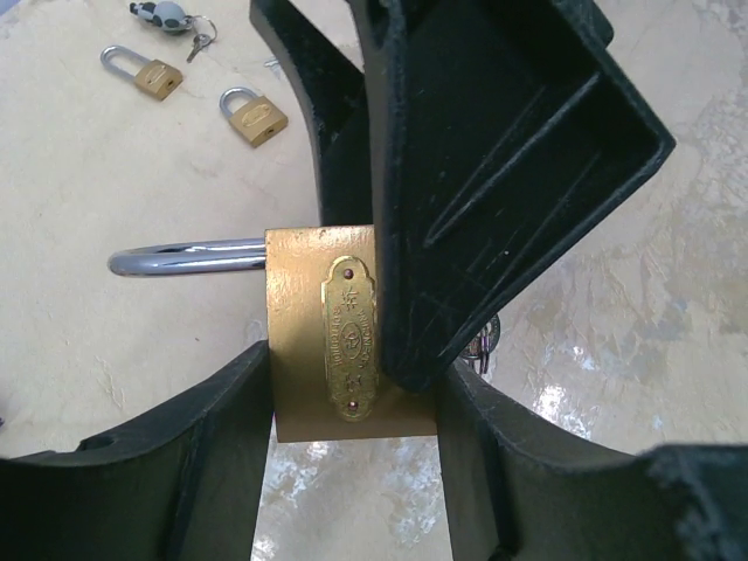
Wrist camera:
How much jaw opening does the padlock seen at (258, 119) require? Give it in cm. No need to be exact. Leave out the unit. 4
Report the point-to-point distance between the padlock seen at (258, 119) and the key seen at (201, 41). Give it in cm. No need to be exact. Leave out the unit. 12
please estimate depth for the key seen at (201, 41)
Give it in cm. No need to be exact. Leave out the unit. 40
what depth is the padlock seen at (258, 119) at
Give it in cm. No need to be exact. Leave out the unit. 36
